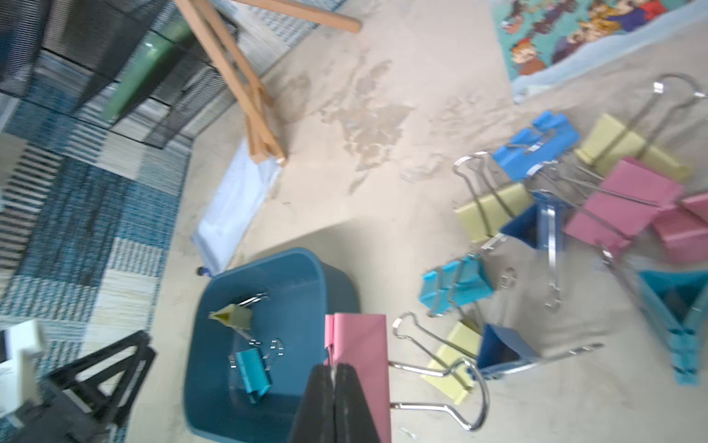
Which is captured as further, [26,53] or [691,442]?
[26,53]

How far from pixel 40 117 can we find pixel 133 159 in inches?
7.48

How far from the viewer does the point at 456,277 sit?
25.1 cm

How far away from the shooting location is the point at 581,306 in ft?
0.710

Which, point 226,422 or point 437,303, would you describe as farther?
point 226,422

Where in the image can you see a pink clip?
(363,347)

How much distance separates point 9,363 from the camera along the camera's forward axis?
27.2 centimetres

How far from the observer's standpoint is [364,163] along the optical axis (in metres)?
0.381

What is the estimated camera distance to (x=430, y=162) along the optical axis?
1.050ft

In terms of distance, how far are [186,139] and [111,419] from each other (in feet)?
2.446

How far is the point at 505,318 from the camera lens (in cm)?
24.3

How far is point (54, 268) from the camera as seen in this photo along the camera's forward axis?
0.605m

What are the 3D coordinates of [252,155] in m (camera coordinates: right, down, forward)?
(-0.152, -0.092, 0.453)

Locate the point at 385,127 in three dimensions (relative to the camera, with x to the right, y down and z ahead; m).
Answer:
(0.037, -0.105, 0.374)

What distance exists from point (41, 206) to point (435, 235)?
790 millimetres

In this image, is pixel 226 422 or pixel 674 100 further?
pixel 226 422

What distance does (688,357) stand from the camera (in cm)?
15.7

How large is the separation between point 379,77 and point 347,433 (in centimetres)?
40.5
